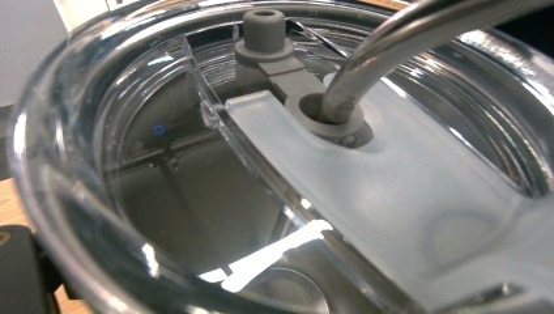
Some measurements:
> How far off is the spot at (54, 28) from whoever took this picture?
around 1.30 metres
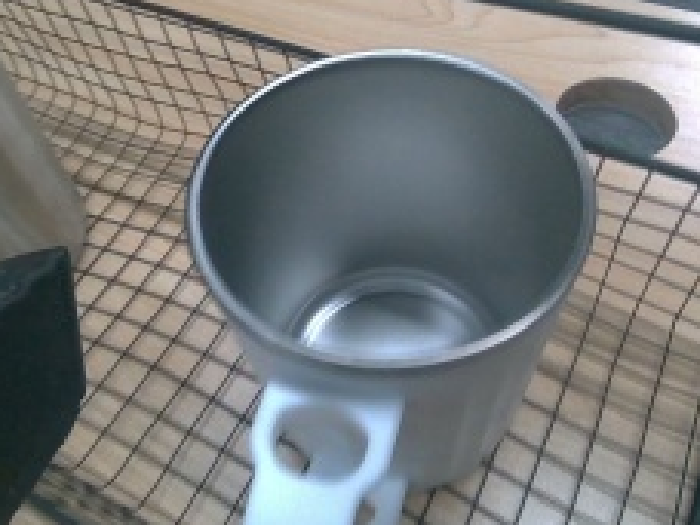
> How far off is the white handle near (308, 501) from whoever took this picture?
around 0.12 metres
